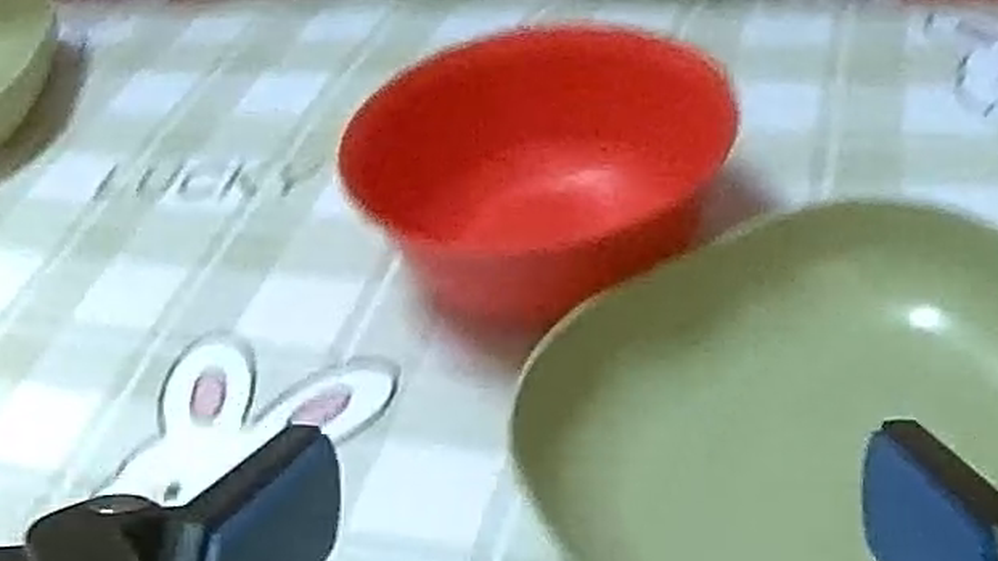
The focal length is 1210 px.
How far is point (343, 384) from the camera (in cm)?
33.5
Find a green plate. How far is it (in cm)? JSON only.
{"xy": [693, 420], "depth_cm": 30.2}
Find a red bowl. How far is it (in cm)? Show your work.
Position in the image: (532, 166)
Edges: (396, 241), (718, 66)
Size in the image = √((718 - 396)² + (241 - 66)²) = 366 px
Actual size ≈ 11.0 cm
Depth = focal length · actual size / size in the image = 1210 · 11.0 / 366 = 36.4 cm
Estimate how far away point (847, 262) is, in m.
0.324
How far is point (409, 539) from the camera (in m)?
0.286
